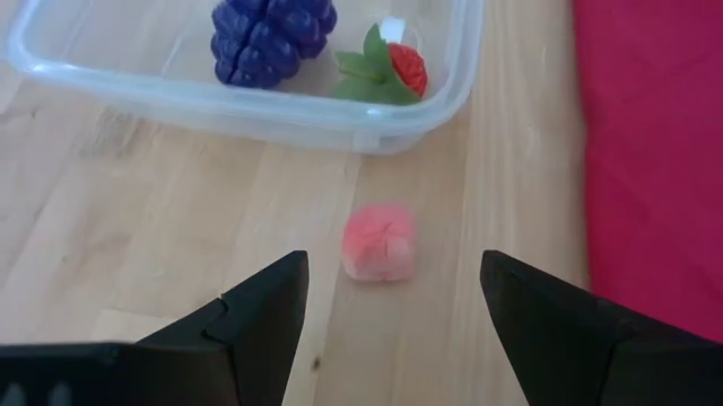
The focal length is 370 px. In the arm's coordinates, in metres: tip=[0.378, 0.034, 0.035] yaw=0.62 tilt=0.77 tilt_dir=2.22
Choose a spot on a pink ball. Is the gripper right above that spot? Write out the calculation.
Pink ball: at (377, 246)
Going straight down, the gripper lands at: (392, 294)
Offset right in the image ≈ -0.006 m
Offset up in the image ≈ 0.012 m
Image right, in the arm's axes = (cos(yaw), sin(yaw)) = (cos(0.62), sin(0.62)) = (0.814, 0.581)
Image up, in the arm's axes = (-sin(yaw), cos(yaw)) = (-0.581, 0.814)
Move = offset right × image right + offset up × image up = -0.006 × (0.814, 0.581) + 0.012 × (-0.581, 0.814) = (-0.012, 0.006) m
New position = tip + move = (0.378, 0.034) + (-0.012, 0.006) = (0.366, 0.040) m
Distance to move = √((-0.012)² + 0.006²) = 0.013 m
Lined up (within 0.02 m)? 0.013 < 0.02, so yes
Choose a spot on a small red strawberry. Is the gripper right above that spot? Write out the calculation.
Small red strawberry: at (408, 61)
Going straight down, the gripper lands at: (392, 294)
Offset right in the image ≈ 0.008 m
Offset up in the image ≈ 0.090 m
Image right, in the arm's axes = (cos(yaw), sin(yaw)) = (cos(0.62), sin(0.62)) = (0.814, 0.581)
Image up, in the arm's axes = (-sin(yaw), cos(yaw)) = (-0.581, 0.814)
Move = offset right × image right + offset up × image up = 0.008 × (0.814, 0.581) + 0.090 × (-0.581, 0.814) = (-0.046, 0.078) m
New position = tip + move = (0.378, 0.034) + (-0.046, 0.078) = (0.332, 0.112) m
Distance to move = √((-0.046)² + 0.078²) = 0.091 m
Lined up (within 0.02 m)? 0.091 ≥ 0.02, so no
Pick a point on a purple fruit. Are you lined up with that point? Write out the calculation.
Purple fruit: at (272, 32)
Going straight down, the gripper lands at: (392, 294)
Offset right in the image ≈ -0.048 m
Offset up in the image ≈ 0.101 m
Image right, in the arm's axes = (cos(yaw), sin(yaw)) = (cos(0.62), sin(0.62)) = (0.814, 0.581)
Image up, in the arm's axes = (-sin(yaw), cos(yaw)) = (-0.581, 0.814)
Move = offset right × image right + offset up × image up = -0.048 × (0.814, 0.581) + 0.101 × (-0.581, 0.814) = (-0.098, 0.054) m
New position = tip + move = (0.378, 0.034) + (-0.098, 0.054) = (0.280, 0.088) m
Distance to move = √((-0.098)² + 0.054²) = 0.112 m
Lined up (within 0.02 m)? 0.112 ≥ 0.02, so no
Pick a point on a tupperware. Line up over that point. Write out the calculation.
Tupperware: at (116, 49)
Going straight down, the gripper lands at: (392, 294)
Offset right in the image ≈ -0.148 m
Offset up in the image ≈ 0.133 m
Image right, in the arm's axes = (cos(yaw), sin(yaw)) = (cos(0.62), sin(0.62)) = (0.814, 0.581)
Image up, in the arm's axes = (-sin(yaw), cos(yaw)) = (-0.581, 0.814)
Move = offset right × image right + offset up × image up = -0.148 × (0.814, 0.581) + 0.133 × (-0.581, 0.814) = (-0.198, 0.022) m
New position = tip + move = (0.378, 0.034) + (-0.198, 0.022) = (0.180, 0.056) m
Distance to move = √((-0.198)² + 0.022²) = 0.199 m
Lined up to begin with (within 0.02 m)? 0.199 ≥ 0.02, so no
